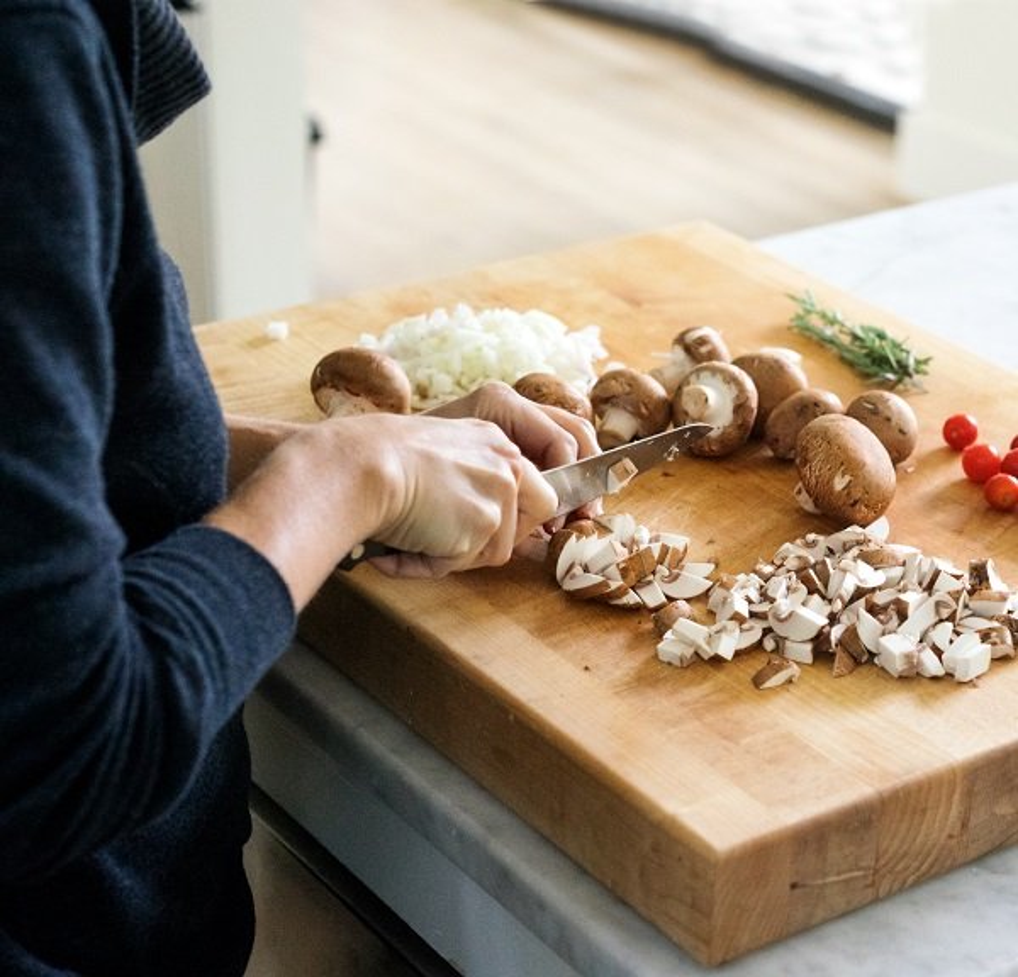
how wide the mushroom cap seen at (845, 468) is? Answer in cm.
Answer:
4.6 cm.
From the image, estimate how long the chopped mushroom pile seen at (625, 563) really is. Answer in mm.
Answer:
80 mm.
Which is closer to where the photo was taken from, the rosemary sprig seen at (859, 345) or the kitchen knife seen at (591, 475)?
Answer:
The kitchen knife.
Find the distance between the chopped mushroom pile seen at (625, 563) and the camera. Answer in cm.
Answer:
126.1 cm.
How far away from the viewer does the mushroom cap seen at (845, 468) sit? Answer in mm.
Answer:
1318 mm.
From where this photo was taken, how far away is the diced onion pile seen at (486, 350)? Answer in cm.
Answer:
145.5 cm.
